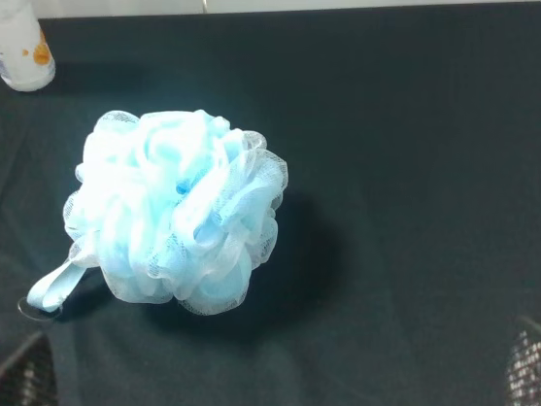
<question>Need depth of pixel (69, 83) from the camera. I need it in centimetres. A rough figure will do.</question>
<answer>59</answer>
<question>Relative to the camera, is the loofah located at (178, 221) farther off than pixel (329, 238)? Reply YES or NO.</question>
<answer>NO.</answer>
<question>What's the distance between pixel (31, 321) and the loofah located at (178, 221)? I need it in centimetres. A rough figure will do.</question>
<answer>15</answer>
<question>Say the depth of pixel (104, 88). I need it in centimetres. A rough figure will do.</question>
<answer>58</answer>
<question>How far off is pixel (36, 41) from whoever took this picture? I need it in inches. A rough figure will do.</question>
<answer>22</answer>
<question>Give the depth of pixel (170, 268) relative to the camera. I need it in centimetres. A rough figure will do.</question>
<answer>36</answer>
